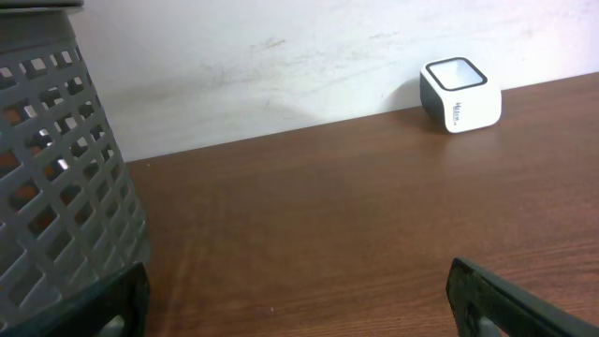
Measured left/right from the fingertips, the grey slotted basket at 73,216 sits 7.4 inches to the left.
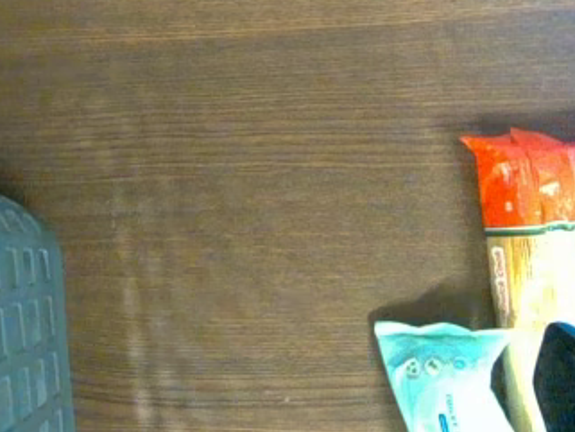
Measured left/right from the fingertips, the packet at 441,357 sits 4.6 inches to the right.
